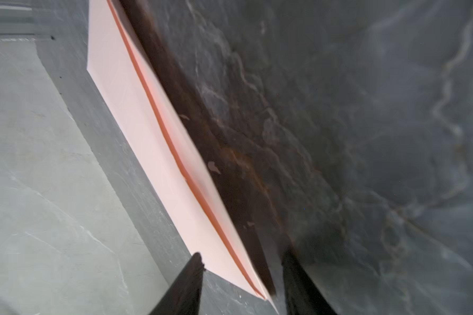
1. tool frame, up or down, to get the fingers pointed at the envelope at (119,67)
Up
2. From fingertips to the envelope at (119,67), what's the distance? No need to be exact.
Around 14 cm
